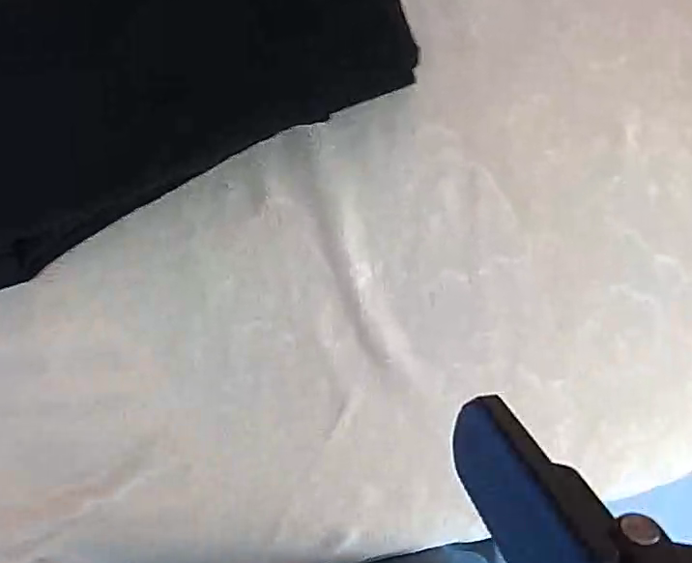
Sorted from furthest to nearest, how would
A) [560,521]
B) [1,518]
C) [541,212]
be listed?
[1,518] → [541,212] → [560,521]

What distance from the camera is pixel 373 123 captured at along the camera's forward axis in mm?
294

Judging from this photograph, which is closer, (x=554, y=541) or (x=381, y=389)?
(x=554, y=541)

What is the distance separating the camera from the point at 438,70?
0.291 meters

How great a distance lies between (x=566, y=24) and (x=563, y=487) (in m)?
0.270

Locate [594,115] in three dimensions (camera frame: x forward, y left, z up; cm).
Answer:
(28.4, -13.4, 8.1)

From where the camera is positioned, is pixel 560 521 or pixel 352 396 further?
pixel 352 396

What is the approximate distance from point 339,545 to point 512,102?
0.889 feet

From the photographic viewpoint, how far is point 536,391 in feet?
0.998

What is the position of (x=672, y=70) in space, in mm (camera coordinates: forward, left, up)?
(278, -187, 107)

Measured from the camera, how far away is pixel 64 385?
0.332m

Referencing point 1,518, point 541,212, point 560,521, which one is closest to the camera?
point 560,521

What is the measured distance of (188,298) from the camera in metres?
0.314

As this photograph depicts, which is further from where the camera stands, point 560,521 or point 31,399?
point 31,399

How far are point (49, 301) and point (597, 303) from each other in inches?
12.30

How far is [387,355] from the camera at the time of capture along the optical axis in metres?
0.306

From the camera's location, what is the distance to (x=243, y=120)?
0.795 feet

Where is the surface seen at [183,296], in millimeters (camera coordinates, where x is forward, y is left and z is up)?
(314, 88, -9)

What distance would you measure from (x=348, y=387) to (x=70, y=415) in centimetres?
17.4

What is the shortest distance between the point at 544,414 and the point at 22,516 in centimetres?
35.1

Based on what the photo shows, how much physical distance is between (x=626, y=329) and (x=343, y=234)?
0.162m

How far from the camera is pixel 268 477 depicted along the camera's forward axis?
1.069 ft

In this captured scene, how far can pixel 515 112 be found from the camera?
0.946 feet
